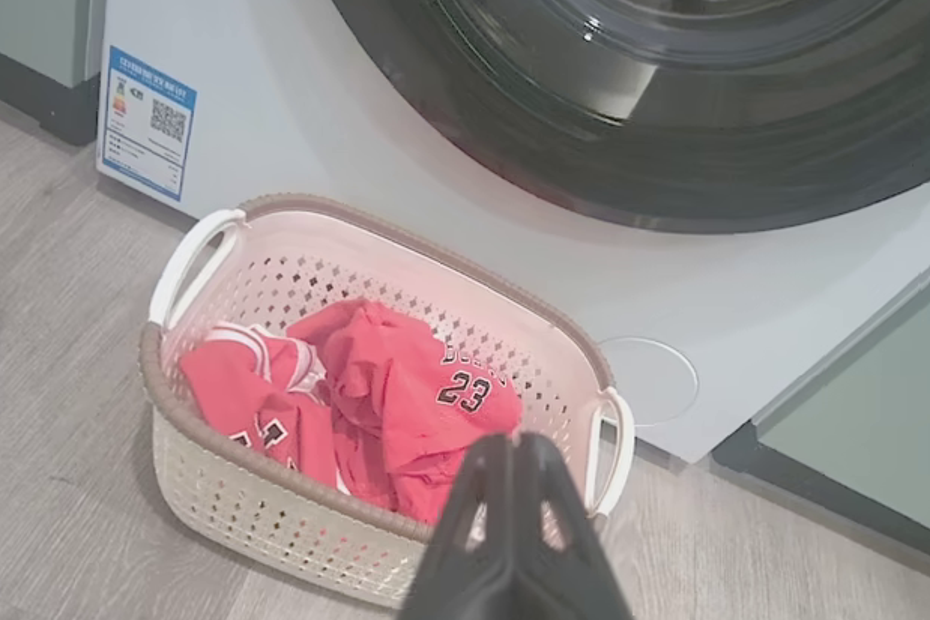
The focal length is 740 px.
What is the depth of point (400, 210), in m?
0.591
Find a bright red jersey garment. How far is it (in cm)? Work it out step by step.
Location: (253, 370)
Edges: (189, 352), (330, 422)
Size in pixels = √((330 - 189)² + (422 - 352)²) = 157 px
Real size ≈ 9.9 cm
Distance from the camera = focal length · real size / size in pixels = 740 · 9.9 / 157 = 46.7 cm
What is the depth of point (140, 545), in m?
0.493
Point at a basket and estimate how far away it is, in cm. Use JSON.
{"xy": [305, 254], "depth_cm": 55.4}
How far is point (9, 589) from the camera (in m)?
0.441
